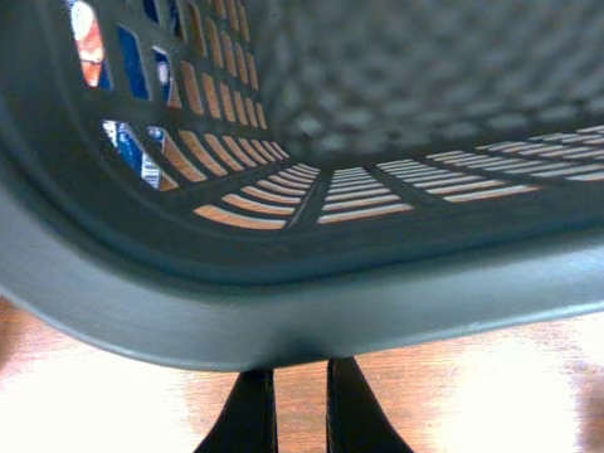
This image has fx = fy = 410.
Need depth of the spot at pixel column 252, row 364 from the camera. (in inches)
around 3.0 inches
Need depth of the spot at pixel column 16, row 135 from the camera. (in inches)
around 2.8 inches
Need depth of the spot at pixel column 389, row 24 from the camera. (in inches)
around 12.1 inches
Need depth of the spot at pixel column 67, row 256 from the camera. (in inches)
around 2.8 inches
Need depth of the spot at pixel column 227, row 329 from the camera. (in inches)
around 2.9 inches
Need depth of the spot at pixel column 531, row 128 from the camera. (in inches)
around 12.0 inches
